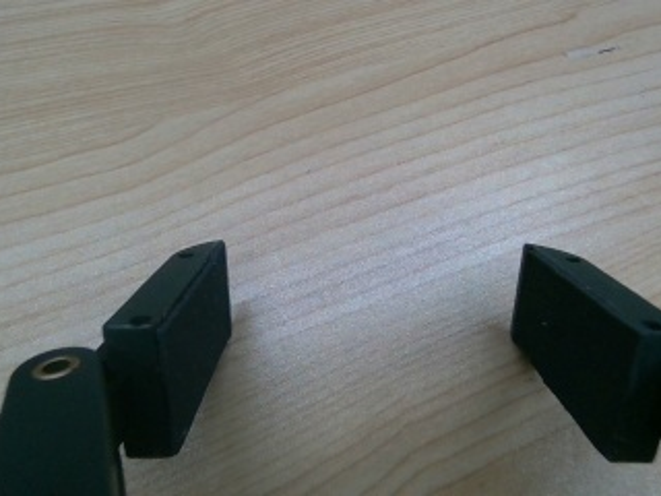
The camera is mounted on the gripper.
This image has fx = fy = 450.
For this image, determine the depth of the point at x=141, y=114. Tell me briefly. About 15 cm from the camera.
Looking at this photo, is the point at x=219, y=335 or the point at x=250, y=133 farther from where the picture was taken? Answer in a sentence. The point at x=250, y=133 is the farther one.
Taking the point at x=500, y=331 as the closer one, how much farther is the point at x=58, y=36? Tell me briefly. About 5 cm.
Where along the depth axis is the point at x=496, y=428, counting from the camera? Tell me briefly. 10 cm from the camera.
distance camera the point at x=50, y=296
Answer in a sentence. That's 12 cm.
